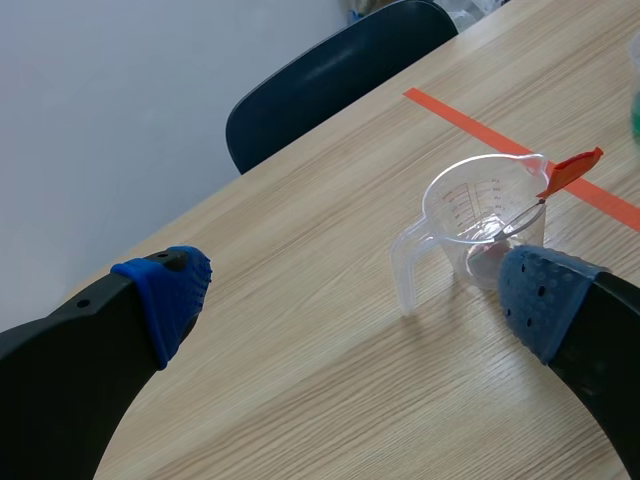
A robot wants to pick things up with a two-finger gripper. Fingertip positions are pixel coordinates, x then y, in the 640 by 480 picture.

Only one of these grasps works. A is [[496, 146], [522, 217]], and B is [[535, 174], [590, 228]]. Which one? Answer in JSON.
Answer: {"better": "B", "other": "slips"}

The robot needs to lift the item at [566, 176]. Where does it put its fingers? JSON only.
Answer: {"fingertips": [[519, 195], [626, 190]]}

